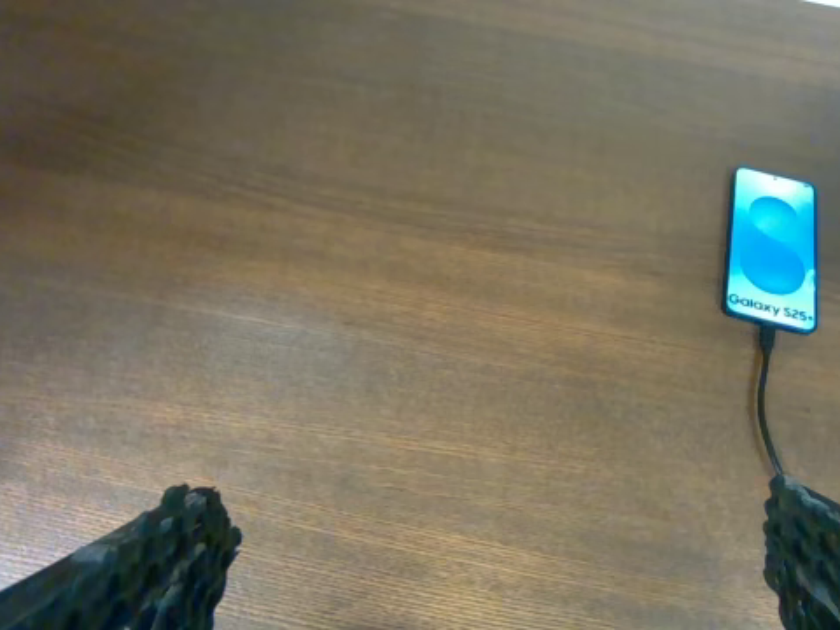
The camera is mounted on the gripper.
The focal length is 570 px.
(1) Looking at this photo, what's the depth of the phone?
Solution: 48.9 cm
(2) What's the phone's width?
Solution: 7.6 cm
